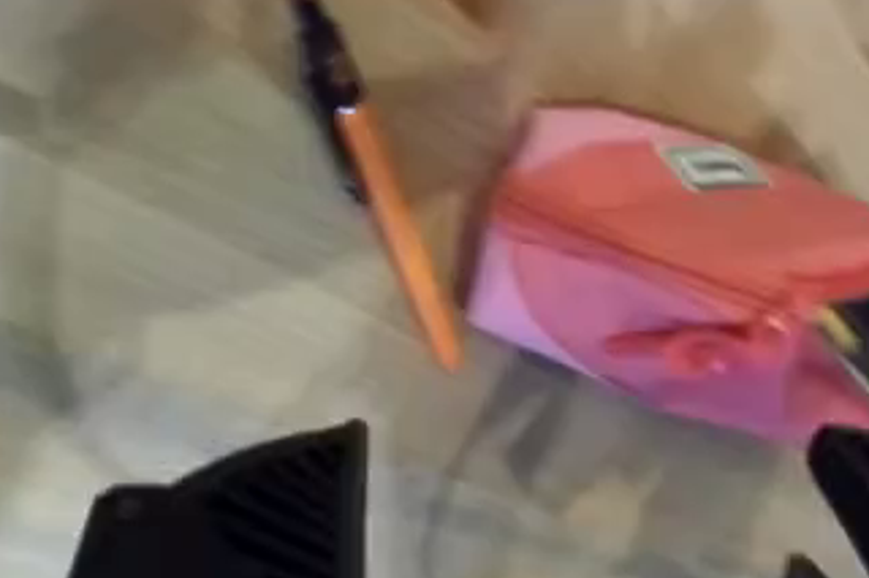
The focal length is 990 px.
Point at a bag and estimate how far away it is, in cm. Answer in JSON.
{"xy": [704, 267], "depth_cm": 27.4}
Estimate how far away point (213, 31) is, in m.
0.249
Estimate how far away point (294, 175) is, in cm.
28.4
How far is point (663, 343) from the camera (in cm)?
28.7
